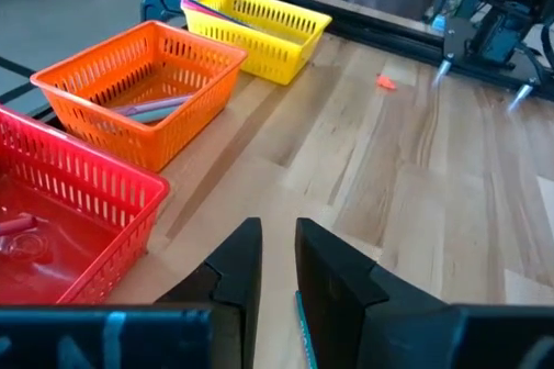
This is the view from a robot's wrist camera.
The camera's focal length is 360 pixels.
Q: How much does the wrist need to advance for the fingertips to be even with the orange bin at pixel 145,84?
A: 277 millimetres
Q: Should the end effector go left or right so it's aligned with the orange bin at pixel 145,84?
A: Left
Q: Is the orange bin at pixel 145,84 higher or lower than the gripper's aim point in the wrist camera, and by what distance?
A: 18 millimetres up
